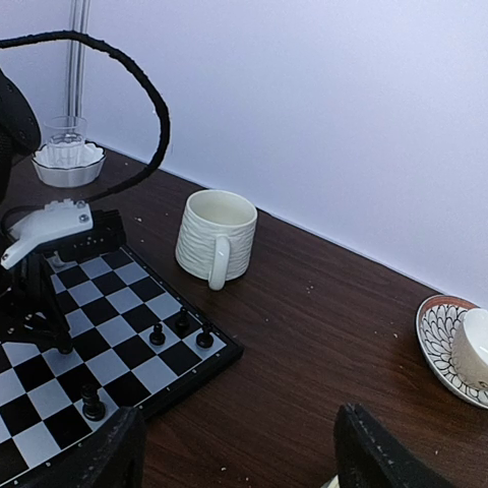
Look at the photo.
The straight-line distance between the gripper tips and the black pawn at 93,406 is 20 centimetres.
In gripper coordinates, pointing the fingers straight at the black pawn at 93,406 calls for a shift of 12 centimetres to the left and 13 centimetres down.
